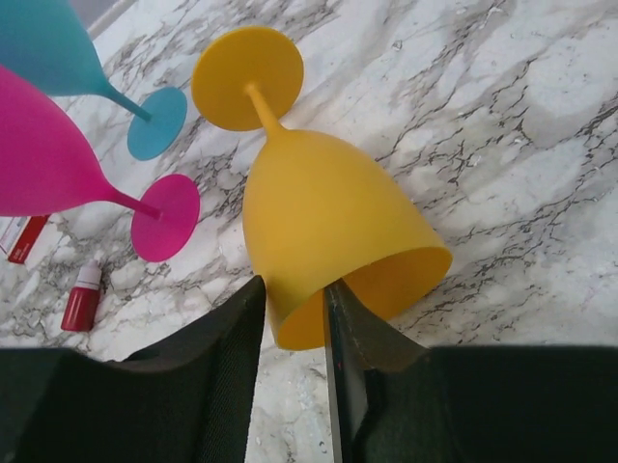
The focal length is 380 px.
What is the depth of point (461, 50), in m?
0.223
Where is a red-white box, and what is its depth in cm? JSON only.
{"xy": [20, 231], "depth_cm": 37.8}
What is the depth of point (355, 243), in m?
0.131
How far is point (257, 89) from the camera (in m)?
0.236
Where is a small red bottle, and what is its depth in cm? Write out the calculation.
Pixel: (80, 311)
Edges: (75, 331), (93, 259)
Span in the image = sqrt((93 - 75)^2 + (331 - 259)^2) = 74 px
Actual span: about 5.8 cm
Depth = focal length * actual span / span in the image = 380 * 5.8 / 74 = 29.8 cm
